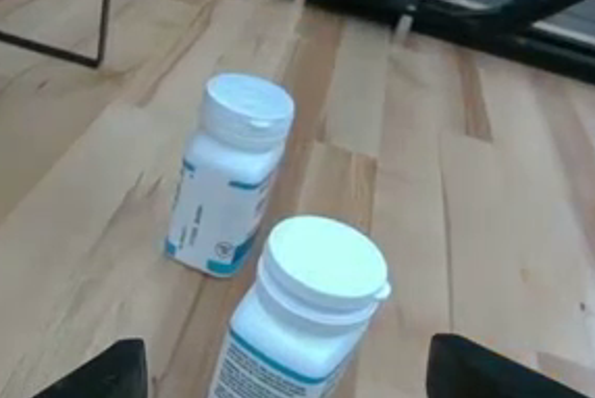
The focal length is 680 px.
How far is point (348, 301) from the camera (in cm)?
19.8
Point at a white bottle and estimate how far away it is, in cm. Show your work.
Position in the image: (308, 305)
Edges: (235, 312), (341, 370)
Span in the image = sqrt((341 - 235)^2 + (370 - 312)^2) = 121 px
Physical span ≈ 3.8 cm
Distance = focal length * physical span / span in the image = 680 * 3.8 / 121 = 21.4 cm
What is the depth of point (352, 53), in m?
0.600
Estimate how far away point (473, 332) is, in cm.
33.0
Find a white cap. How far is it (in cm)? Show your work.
Position in the image: (248, 105)
Edges: (205, 101), (291, 118)
Span in the image = sqrt((291 - 205)^2 + (118 - 101)^2) = 88 px
Physical span ≈ 3.6 cm
Distance = focal length * physical span / span in the image = 680 * 3.6 / 88 = 27.8 cm
